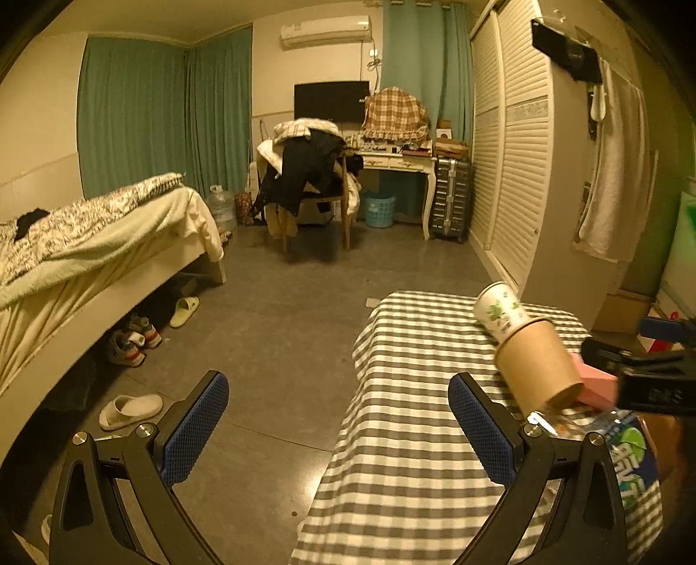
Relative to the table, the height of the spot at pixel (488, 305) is 4.7 cm.
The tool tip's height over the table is 11.8 cm.
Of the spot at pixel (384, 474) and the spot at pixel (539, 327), the spot at pixel (539, 327) is higher.
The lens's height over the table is 21.7 cm.
